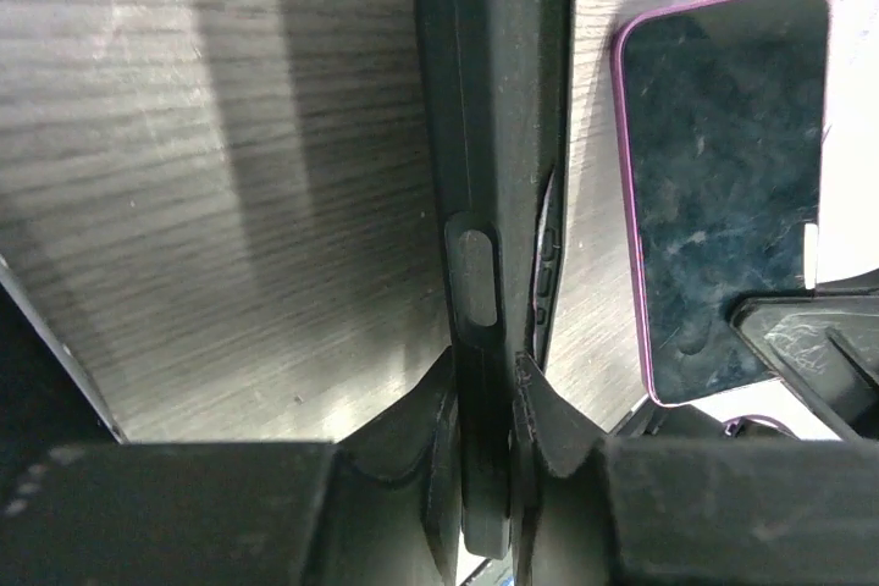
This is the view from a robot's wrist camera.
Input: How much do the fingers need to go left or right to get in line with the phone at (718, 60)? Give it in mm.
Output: right 76 millimetres
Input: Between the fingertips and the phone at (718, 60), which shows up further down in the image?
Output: the fingertips
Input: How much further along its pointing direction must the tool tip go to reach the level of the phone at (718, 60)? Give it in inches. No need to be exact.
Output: 3 inches
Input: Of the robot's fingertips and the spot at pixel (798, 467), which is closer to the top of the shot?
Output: the robot's fingertips
